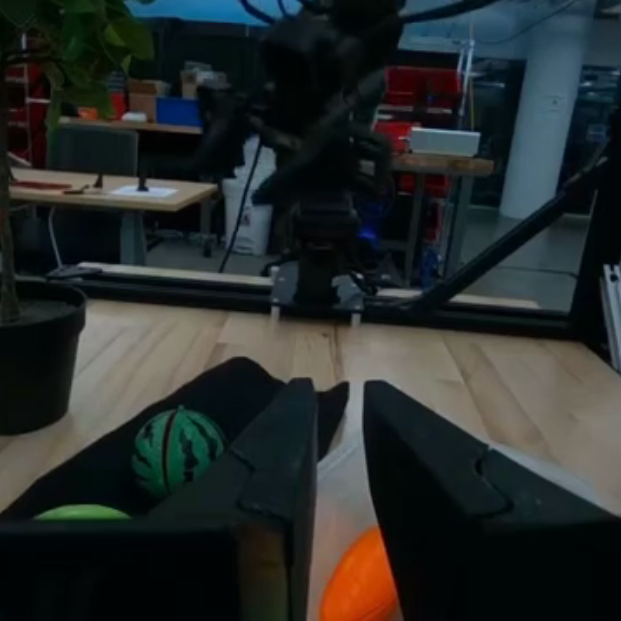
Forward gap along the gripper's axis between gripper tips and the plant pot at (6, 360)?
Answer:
29.3 centimeters
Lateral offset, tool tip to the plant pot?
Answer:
22.9 centimeters left
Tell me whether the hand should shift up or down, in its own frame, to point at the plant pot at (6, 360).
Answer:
down
